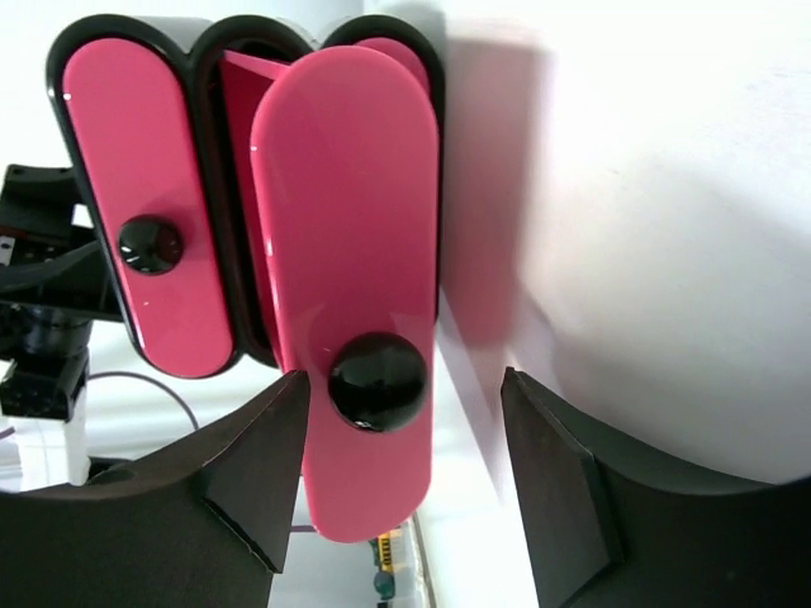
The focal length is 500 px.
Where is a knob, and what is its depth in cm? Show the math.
Position in the image: (378, 374)
Edge pixels: (328, 382), (426, 382)
Apparent size = 426 - 328 = 98 px
Physical size ≈ 2.9 cm
Distance = focal length * physical size / apparent size = 500 * 2.9 / 98 = 14.8 cm
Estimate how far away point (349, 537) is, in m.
0.20
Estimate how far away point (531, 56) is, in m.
0.15
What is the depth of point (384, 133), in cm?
12.9
